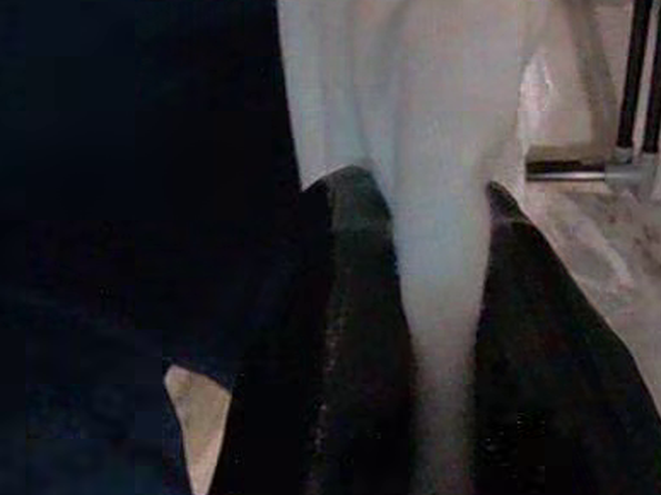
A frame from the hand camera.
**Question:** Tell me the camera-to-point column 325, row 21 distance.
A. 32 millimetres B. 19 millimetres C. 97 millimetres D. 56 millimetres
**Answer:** C

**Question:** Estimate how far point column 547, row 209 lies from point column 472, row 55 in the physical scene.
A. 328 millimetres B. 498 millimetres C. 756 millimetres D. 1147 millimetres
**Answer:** C

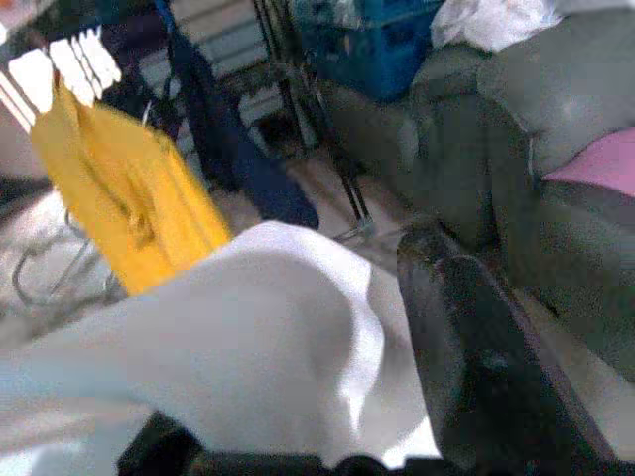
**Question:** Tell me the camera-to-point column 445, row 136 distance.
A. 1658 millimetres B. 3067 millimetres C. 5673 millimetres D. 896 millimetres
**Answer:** D

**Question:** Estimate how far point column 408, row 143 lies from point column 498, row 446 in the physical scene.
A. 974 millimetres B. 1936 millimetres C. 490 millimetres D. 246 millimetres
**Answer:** A

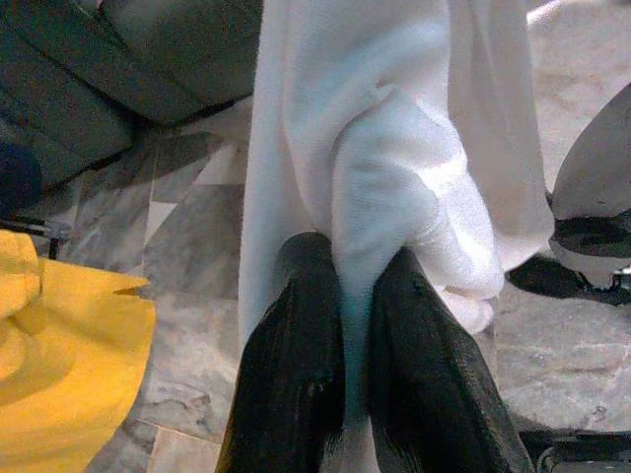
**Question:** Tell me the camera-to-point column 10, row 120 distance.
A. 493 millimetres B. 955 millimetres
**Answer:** B

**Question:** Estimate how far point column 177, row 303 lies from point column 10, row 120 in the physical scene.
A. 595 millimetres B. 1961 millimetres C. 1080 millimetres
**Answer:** A

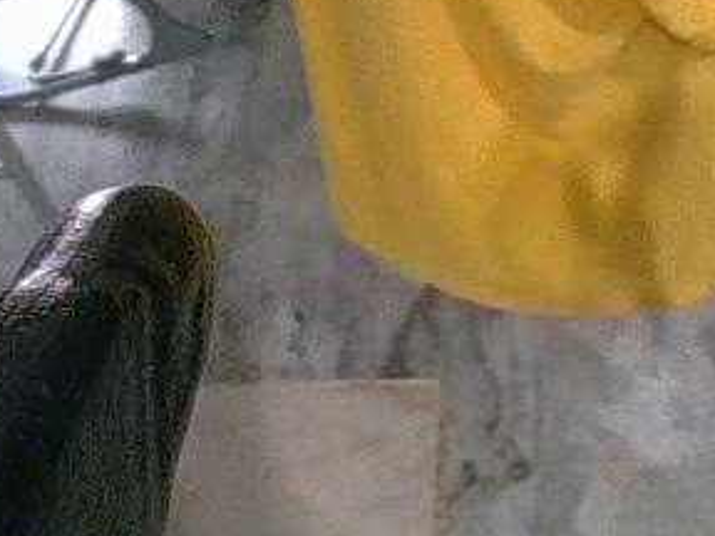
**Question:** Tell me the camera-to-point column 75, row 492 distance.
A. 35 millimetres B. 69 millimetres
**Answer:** B

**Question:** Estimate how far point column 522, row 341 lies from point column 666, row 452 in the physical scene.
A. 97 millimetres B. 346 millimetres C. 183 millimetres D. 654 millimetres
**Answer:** C

